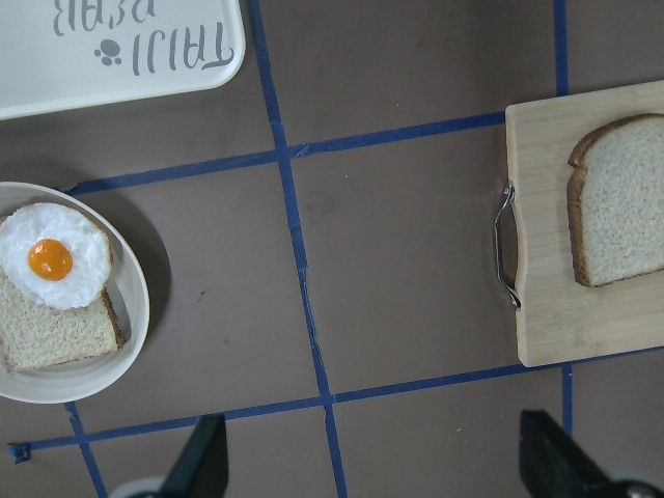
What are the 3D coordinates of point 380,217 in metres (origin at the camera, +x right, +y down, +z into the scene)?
(0.040, -0.028, 0.423)

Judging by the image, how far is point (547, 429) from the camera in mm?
130

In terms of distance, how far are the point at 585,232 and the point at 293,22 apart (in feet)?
0.965

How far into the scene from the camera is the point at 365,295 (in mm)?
443

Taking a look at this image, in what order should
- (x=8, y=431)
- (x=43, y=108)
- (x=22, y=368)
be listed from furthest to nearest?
(x=8, y=431), (x=22, y=368), (x=43, y=108)

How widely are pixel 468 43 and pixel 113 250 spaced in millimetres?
340

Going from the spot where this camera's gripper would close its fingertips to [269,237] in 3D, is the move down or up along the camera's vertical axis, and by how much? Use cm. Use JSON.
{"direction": "up", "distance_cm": 6.8}

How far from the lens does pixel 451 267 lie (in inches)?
17.25

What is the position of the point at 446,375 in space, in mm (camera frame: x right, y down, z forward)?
(109, 122, 469)

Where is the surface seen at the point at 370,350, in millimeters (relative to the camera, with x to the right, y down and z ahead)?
(35, 96, 459)

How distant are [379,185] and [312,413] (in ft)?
0.765

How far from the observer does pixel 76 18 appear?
1.209 feet

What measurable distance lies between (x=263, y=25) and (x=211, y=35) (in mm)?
41

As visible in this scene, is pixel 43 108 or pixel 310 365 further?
pixel 310 365

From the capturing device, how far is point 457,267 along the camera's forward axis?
43.8 cm

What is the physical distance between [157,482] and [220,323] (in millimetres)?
193

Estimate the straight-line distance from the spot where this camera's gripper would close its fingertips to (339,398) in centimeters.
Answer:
32.5

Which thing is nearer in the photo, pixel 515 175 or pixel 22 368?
pixel 515 175

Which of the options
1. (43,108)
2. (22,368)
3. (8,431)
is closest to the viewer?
(43,108)

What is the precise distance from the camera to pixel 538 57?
1.281 ft

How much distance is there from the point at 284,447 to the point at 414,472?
0.450 feet

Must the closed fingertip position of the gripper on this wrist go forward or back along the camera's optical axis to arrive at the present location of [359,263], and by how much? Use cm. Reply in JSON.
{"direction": "forward", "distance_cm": 27.4}

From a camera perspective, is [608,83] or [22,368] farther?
[22,368]

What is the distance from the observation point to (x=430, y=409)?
1.571 feet

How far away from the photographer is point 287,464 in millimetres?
491

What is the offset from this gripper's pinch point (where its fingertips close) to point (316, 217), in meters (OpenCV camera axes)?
(-0.027, -0.085, 0.260)

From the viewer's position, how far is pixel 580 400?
0.482 m
